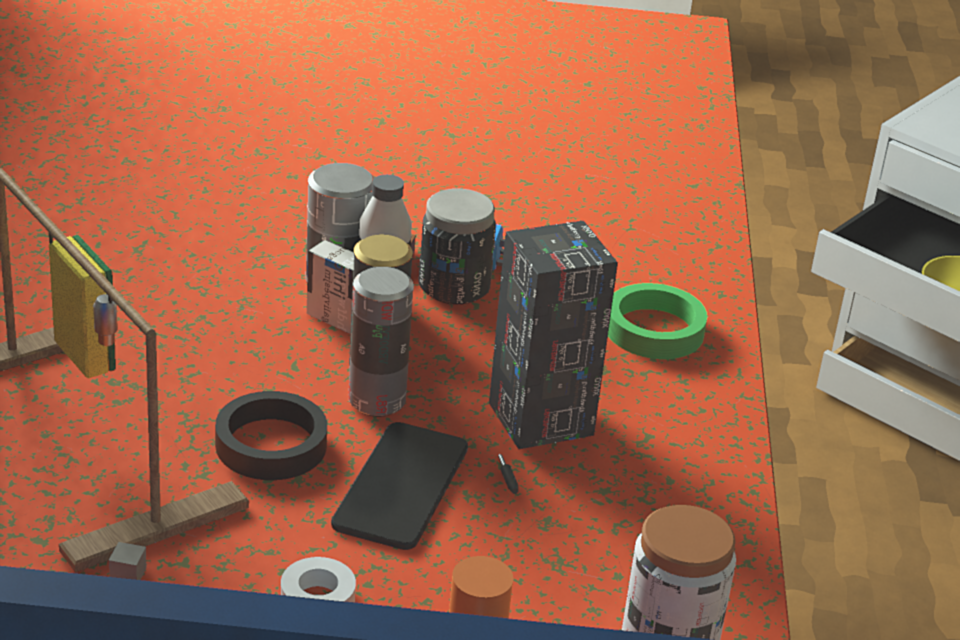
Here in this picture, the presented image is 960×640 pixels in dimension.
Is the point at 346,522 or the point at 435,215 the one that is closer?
the point at 346,522

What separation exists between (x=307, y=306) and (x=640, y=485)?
0.392 metres

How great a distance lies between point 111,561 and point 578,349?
0.443 meters

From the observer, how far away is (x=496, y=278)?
192.1 centimetres

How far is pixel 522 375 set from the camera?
1.649 m

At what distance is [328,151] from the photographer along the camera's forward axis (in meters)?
2.114

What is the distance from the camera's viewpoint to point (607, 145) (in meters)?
2.177

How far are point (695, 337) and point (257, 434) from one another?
444 millimetres

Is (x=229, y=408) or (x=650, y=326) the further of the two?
(x=650, y=326)

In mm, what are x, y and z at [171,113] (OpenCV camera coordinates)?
(-356, -238, 2160)

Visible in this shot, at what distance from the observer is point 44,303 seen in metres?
1.821

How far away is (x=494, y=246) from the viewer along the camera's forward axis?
75.21 inches

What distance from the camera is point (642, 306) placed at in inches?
74.47

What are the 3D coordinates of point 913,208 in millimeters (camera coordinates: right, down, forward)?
(765, -197, 3303)

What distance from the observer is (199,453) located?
164.7 centimetres

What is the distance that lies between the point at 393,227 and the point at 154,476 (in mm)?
384

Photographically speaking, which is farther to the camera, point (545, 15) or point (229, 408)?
point (545, 15)
